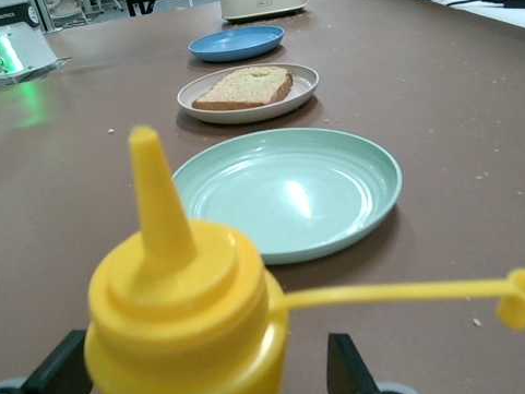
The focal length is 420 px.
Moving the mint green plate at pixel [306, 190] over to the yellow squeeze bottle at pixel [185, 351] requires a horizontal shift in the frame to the left.
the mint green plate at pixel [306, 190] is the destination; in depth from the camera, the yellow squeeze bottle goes farther
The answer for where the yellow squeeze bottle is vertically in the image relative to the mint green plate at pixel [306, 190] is down.
